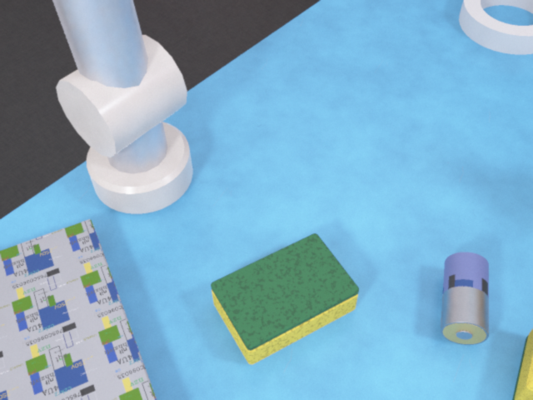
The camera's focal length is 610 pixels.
**Question:** How far is pixel (174, 39) from me, looking through this camera? No need to be exact. Say it as you would aloud.
**Answer:** one hundred ninety-six centimetres

**Question:** Along the viewing direction, how far away is the battery located at (465, 299)? No need to be exact. Say it as you would aloud.
**Answer:** forty-four centimetres

**Question:** Find the depth of the sponge located at (284, 297). No need to be exact. Say it as you would aloud.
**Answer:** forty-four centimetres

**Question:** If I'm looking through this camera, how far away is pixel (152, 394)? No need to be exact. Say it as you would aloud.
**Answer:** forty-one centimetres

**Question:** I'm wondering how far the sponge located at (284, 297) is from the battery located at (465, 299). No need to be exact. Say it as you would aloud.
**Answer:** thirteen centimetres

**Question:** What's the spatial distance between pixel (40, 182) and pixel (157, 70)? No need to be exact. Say it as you would aloud.
**Answer:** one hundred twenty-two centimetres

**Question:** What's the spatial distance between pixel (152, 394) and pixel (233, 286)? No need to be exact. Say it as you would aloud.
**Answer:** nine centimetres

**Question:** How much is the distance from pixel (238, 247) to pixel (170, 69)? No need to be exact. Say it as you would aloud.
**Answer:** fifteen centimetres

